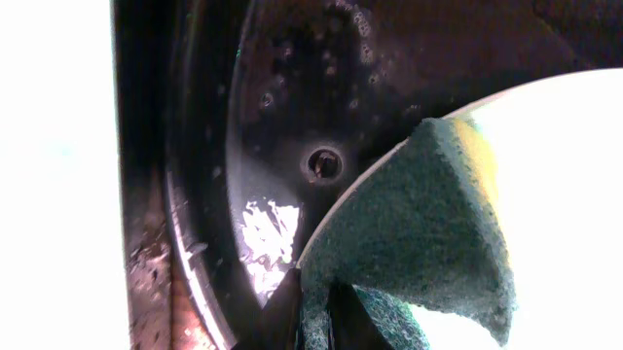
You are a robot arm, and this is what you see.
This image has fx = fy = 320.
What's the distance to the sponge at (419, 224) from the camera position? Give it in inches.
Its depth is about 3.8 inches.
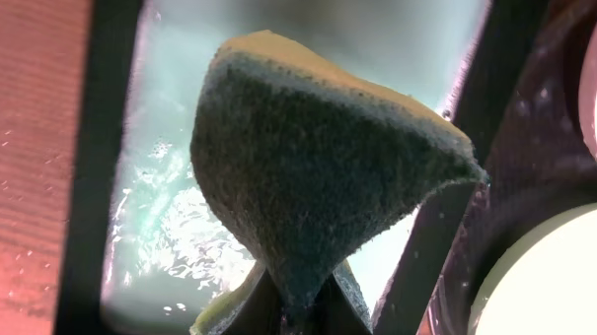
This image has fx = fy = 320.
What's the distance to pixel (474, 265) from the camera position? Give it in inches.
Its depth is about 8.3 inches.
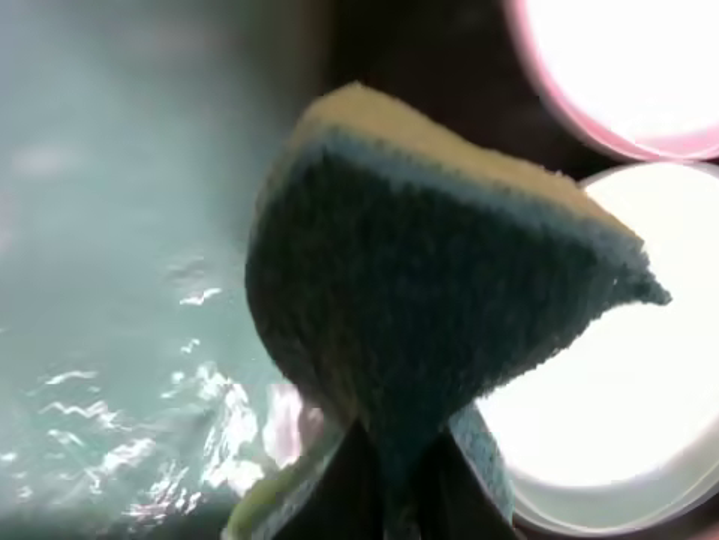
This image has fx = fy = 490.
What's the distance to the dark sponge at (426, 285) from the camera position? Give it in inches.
Its depth is about 3.0 inches.
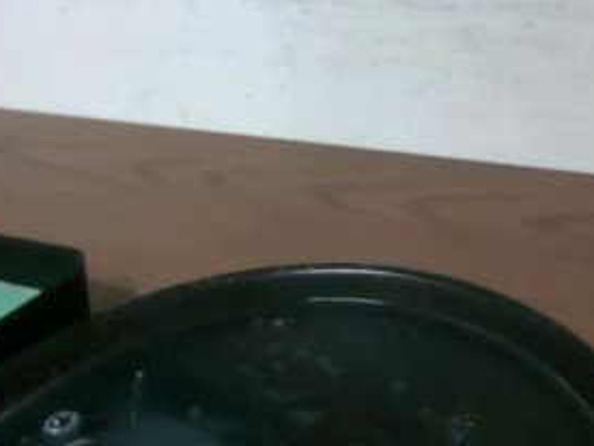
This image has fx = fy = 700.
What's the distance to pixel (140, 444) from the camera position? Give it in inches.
Its depth is about 14.1 inches.
